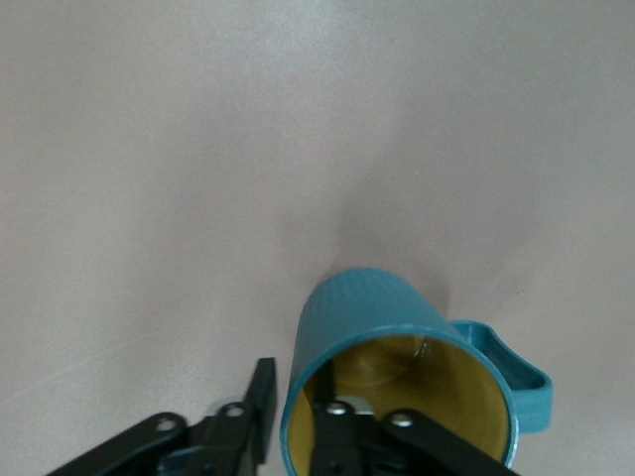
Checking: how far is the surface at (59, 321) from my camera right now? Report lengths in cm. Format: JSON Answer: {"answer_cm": 23}
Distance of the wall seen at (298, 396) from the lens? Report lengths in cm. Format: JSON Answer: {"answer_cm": 13}
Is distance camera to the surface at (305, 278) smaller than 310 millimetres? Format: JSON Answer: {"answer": true}
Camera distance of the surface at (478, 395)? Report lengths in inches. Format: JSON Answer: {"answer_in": 6}
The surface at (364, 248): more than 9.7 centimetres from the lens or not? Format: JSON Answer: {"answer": true}
